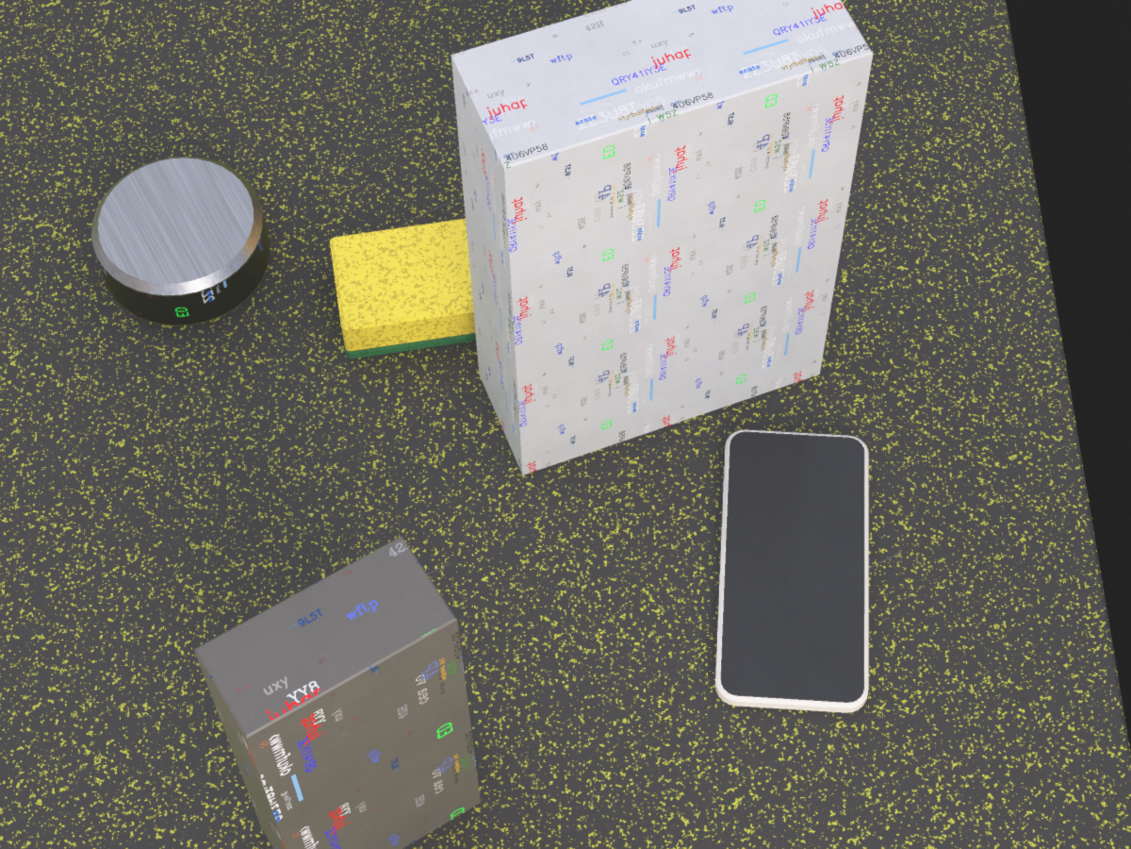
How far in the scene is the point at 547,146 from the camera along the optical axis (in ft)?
2.72

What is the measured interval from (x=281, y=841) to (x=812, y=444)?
324 mm

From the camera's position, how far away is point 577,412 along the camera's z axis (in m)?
1.00

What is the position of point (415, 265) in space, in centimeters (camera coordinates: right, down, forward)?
(-7.4, -7.8, 105.8)

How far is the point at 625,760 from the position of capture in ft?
3.13

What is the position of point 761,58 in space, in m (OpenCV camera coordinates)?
(0.077, -0.145, 0.850)

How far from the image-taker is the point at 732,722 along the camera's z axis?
962 millimetres

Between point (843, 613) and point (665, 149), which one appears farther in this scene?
point (843, 613)

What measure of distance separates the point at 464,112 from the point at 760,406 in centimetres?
25.4

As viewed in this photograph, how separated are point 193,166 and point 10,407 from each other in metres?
0.15

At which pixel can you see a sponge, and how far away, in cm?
(403, 289), 105.1 cm

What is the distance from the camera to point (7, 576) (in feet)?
3.29

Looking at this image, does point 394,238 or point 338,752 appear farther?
point 394,238

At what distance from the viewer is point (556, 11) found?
3.865 ft

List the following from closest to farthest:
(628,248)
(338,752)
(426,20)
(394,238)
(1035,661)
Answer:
(338,752), (628,248), (1035,661), (394,238), (426,20)

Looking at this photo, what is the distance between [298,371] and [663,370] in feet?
0.62

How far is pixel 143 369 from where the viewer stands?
106.2cm

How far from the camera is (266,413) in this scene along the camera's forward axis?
104.8 cm
